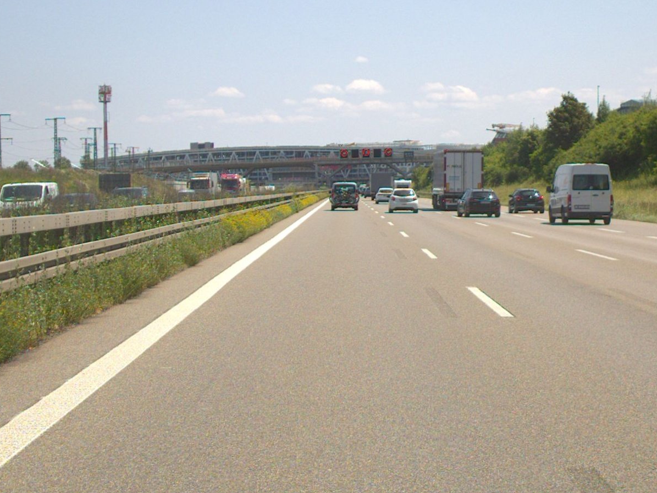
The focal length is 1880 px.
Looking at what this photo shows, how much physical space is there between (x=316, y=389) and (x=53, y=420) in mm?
2563

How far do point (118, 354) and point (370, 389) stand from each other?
3.60 metres

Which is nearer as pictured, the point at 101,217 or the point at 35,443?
the point at 35,443

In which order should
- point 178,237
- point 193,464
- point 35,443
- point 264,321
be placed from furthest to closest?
1. point 178,237
2. point 264,321
3. point 35,443
4. point 193,464

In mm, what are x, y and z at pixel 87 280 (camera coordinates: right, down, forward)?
(-2778, 394, 21805)

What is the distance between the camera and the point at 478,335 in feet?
62.9

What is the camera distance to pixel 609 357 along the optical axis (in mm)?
16755

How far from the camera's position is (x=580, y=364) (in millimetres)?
16022

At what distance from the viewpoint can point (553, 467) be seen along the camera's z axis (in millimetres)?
10168

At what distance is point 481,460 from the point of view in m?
10.5

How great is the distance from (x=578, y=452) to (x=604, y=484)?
1.07 metres

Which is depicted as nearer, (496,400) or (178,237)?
(496,400)

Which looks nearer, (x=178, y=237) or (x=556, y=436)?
(x=556, y=436)

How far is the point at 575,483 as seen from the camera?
9746mm

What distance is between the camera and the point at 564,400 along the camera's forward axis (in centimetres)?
1341

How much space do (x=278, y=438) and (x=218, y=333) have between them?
7990mm

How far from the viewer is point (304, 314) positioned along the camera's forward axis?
72.7 feet

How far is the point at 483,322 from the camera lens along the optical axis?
68.6ft

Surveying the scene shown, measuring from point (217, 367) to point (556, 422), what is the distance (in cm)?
429

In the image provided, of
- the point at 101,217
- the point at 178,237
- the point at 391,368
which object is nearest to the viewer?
the point at 391,368

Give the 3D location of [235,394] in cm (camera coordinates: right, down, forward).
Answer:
(-68, 107, 1376)

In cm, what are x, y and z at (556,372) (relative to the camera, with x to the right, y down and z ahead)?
(187, 102, 1544)

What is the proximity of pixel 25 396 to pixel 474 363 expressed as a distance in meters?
4.22
